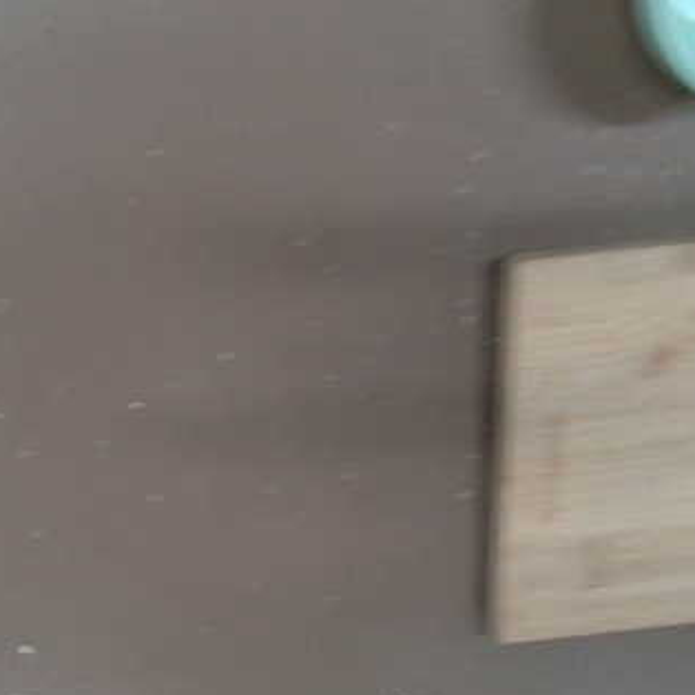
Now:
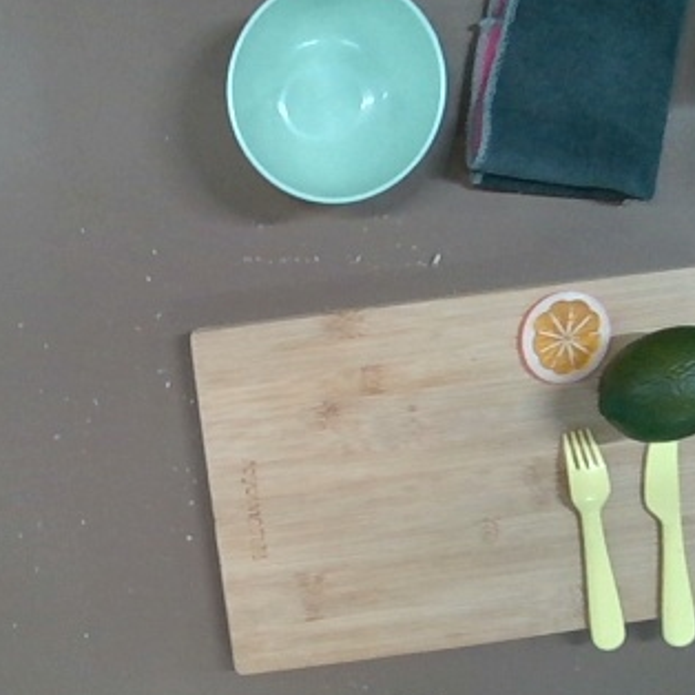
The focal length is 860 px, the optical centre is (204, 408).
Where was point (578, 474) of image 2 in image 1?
out of view
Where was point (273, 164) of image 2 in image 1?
[668, 51]
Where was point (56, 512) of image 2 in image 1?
[316, 463]
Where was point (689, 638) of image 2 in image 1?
out of view
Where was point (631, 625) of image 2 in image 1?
out of view
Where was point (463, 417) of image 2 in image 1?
out of view
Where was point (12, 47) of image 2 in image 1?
out of view
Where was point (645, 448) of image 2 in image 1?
out of view
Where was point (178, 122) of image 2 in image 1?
out of view
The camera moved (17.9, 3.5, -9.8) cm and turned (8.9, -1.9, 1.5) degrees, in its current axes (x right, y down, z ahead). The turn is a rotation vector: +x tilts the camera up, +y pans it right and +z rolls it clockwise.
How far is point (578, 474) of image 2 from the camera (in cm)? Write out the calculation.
Same point in image 1: out of view, so can't triangulate
Depth by eye: about 54.7 cm
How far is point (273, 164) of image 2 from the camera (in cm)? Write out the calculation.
Same point in image 1: (668, 51)
Lens distortion: small
Corrected for the turn = (668, 51) rotated by (-8.9, 1.9, -1.5) degrees = (673, 183)
Parallax in x = 673 - 273 = 400 px
Pixels from centre = 673 - 204 = 469 px
Depth = (focal length * move right - pixels from centre * move ahead) / parallax = (860 * 17.9 - 469 * (-9.8)) / 400 = (15394 - (-4596.2)) / 400 = 19990.2 / 400 = 50.0 cm
